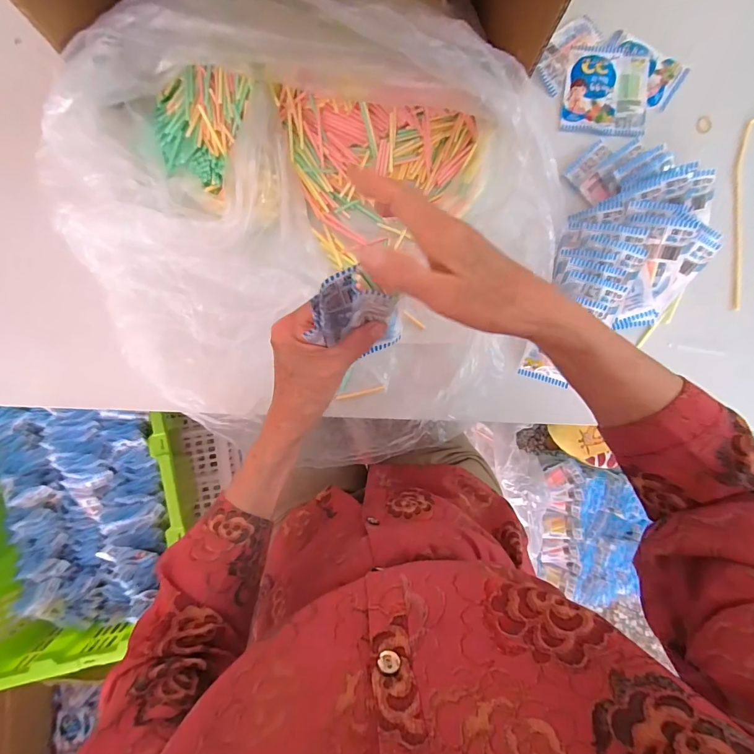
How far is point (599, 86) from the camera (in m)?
0.47
